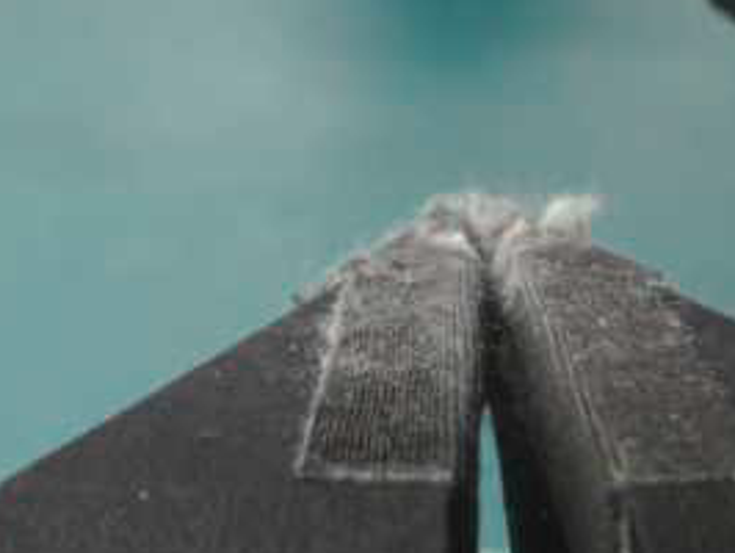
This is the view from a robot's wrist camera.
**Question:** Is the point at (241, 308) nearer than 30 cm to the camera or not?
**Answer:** no

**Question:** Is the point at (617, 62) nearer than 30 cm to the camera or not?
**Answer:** no

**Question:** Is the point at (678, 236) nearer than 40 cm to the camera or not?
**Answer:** no

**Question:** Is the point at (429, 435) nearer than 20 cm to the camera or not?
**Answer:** yes

